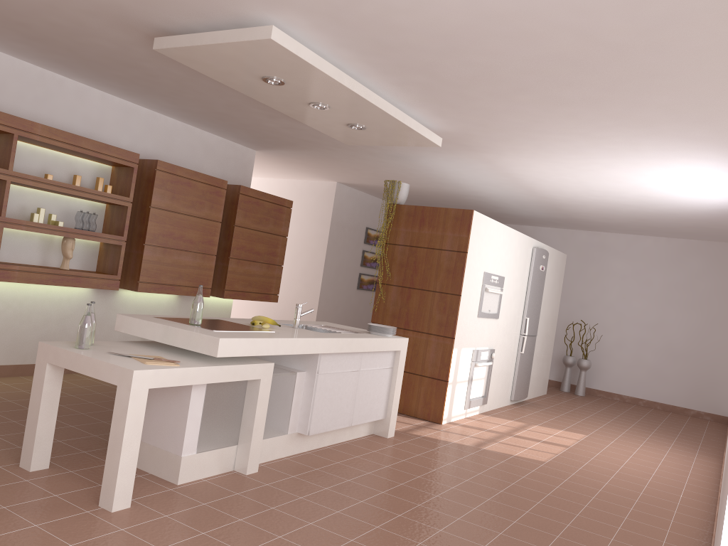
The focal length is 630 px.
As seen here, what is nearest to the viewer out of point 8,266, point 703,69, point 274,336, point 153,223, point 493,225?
point 703,69

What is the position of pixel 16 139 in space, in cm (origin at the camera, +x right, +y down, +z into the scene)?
(-252, -97, 457)

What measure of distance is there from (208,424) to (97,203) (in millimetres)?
2944

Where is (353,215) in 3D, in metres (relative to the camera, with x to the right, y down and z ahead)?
(-0.15, -0.84, 9.18)

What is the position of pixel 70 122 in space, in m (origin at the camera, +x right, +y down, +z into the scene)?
(-2.46, -1.26, 5.30)

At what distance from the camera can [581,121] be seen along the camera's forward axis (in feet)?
14.1

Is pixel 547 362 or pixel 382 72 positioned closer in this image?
pixel 382 72

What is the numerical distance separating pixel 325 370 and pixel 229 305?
330 cm

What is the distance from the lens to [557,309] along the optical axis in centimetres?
890

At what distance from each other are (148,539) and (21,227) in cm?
300

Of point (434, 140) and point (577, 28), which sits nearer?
point (577, 28)

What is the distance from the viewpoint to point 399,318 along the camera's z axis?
20.0 ft

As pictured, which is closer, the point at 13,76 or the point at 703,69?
the point at 703,69

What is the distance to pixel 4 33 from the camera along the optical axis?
4290 mm

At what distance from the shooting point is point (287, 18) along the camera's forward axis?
3.30m

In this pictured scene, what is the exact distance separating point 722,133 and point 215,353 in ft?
11.4

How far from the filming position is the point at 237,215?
6.60 meters

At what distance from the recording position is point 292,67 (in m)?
3.64

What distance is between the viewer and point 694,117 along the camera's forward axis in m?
3.88

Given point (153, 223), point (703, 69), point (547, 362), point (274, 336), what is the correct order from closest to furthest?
point (703, 69) < point (274, 336) < point (153, 223) < point (547, 362)

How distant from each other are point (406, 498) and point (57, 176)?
3.80 meters

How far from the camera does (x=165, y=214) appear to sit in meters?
5.80

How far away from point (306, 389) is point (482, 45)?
235cm
